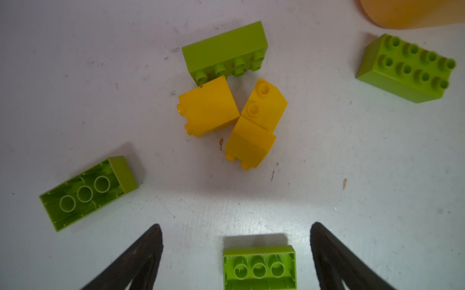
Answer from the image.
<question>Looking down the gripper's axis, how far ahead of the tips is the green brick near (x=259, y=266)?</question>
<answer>Approx. 2.3 centimeters.</answer>
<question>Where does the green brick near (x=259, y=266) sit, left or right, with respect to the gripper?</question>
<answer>Right.</answer>
